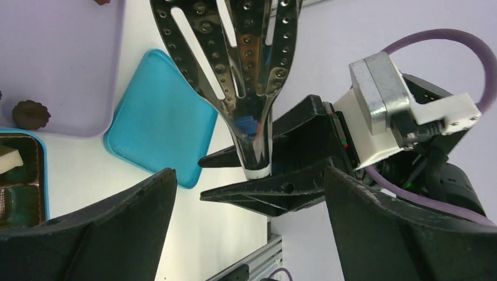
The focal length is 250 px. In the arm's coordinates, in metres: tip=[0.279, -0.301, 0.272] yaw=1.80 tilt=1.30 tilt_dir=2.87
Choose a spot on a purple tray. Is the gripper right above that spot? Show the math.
Purple tray: pixel (61, 34)
Going straight down, the gripper lands at: (47, 174)
Gap right in the image ~ -0.003 m
Gap up in the image ~ 0.161 m
Image right, in the arm's axes = (cos(yaw), sin(yaw)) = (cos(1.80), sin(1.80)) = (-0.227, 0.974)
Image up, in the arm's axes = (-sin(yaw), cos(yaw)) = (-0.974, -0.227)
Move = gap right * image right + gap up * image up = -0.003 * (-0.227, 0.974) + 0.161 * (-0.974, -0.227) = (-0.156, -0.039) m
Target = tip + move = (0.279, -0.301) + (-0.156, -0.039) = (0.123, -0.340) m
Length of the move = sqrt((-0.156)**2 + (-0.039)**2) = 0.161 m
Lined up (within 0.02 m)? 0.161 >= 0.02, so no
